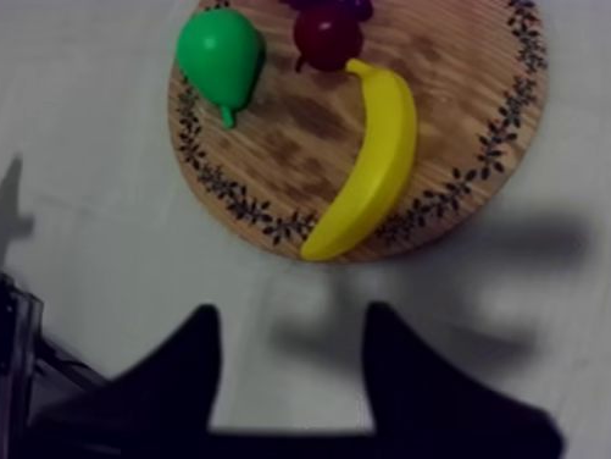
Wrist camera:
In this image, the depth of the board seen at 473,87 is roughly 299 millimeters.
Along the camera's viewing axis, the banana seen at 368,159 is 283 millimeters out.
The vector from the pear seen at 220,56 to the banana seen at 368,159 has a length of 140 millimeters.
The camera depth at the small red fruit seen at 326,38 is 310 millimeters.
The distance between the camera and the surface at 45,300 comes out to 438 millimeters.
